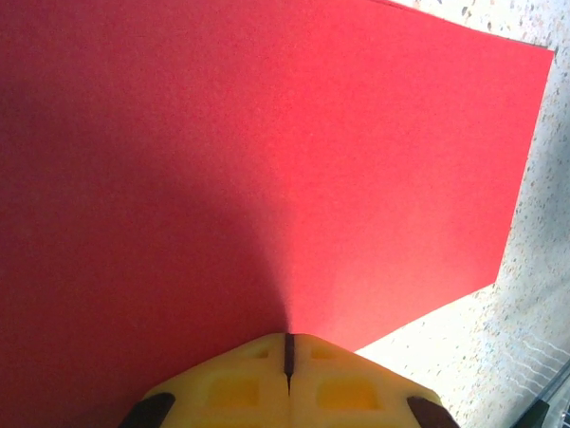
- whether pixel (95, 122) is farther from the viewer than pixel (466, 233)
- No.
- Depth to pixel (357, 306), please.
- 10.9 cm.
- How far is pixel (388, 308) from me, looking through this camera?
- 12.2 cm.
